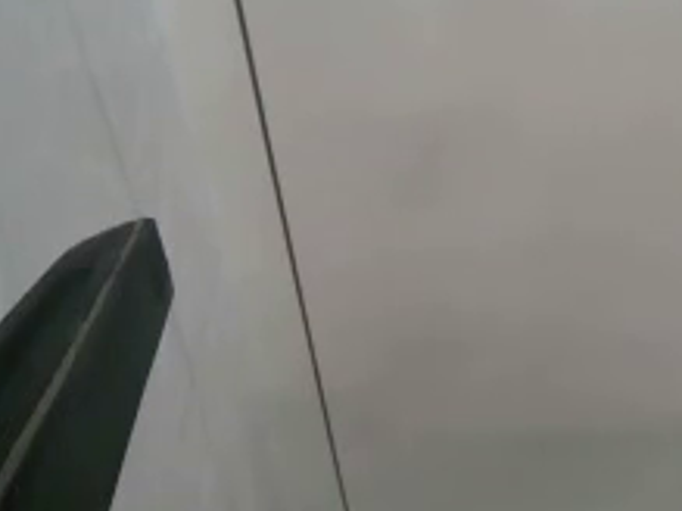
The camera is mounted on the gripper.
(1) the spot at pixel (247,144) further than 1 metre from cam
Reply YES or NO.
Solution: NO
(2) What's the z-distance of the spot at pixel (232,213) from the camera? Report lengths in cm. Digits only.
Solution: 64.2
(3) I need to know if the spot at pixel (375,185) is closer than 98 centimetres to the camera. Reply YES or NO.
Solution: YES
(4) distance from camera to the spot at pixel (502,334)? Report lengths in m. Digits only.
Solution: 0.710
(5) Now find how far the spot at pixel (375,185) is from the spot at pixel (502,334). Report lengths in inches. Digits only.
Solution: 6.2
